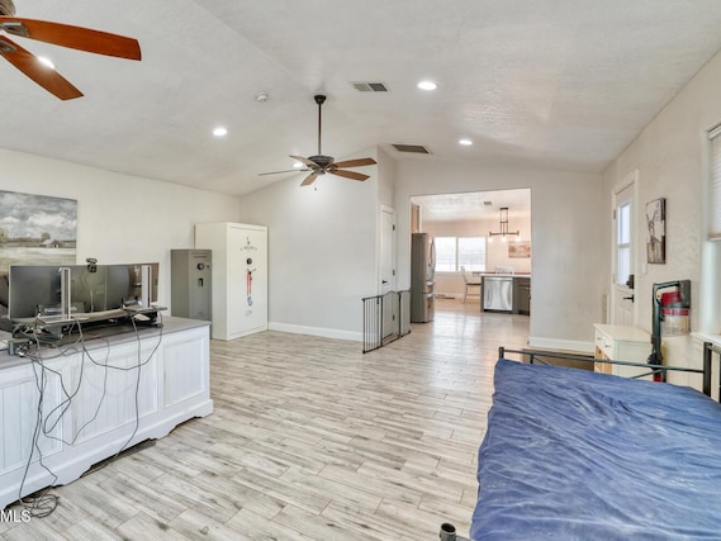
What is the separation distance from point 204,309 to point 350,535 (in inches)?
207

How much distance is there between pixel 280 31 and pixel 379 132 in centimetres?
275

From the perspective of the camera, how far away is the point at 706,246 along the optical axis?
8.02 ft

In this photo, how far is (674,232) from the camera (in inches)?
115

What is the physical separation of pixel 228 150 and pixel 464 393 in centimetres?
449

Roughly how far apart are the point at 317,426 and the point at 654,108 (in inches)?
148

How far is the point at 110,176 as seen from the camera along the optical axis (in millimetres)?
5278

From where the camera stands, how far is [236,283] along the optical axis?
256 inches

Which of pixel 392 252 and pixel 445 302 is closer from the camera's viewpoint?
pixel 392 252

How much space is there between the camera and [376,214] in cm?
633

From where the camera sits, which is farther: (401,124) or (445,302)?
(445,302)

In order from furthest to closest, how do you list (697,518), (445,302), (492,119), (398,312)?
(445,302) > (398,312) > (492,119) > (697,518)

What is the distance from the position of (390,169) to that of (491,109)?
11.4ft

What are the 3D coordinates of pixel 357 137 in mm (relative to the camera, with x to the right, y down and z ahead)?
(-47, -2043, 5719)

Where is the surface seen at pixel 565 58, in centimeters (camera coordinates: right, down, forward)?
(131, -135, 244)

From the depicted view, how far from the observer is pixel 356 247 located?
6.49 m

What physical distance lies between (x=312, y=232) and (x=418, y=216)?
3156 mm

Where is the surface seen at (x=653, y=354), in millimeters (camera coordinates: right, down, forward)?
(2223, 637, 2945)

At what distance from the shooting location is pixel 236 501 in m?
2.15

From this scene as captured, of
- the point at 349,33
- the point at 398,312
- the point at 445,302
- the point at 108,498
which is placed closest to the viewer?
the point at 108,498

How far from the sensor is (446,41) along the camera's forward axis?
2.50 metres

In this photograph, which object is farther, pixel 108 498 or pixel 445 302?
pixel 445 302

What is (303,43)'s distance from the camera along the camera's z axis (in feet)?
9.67
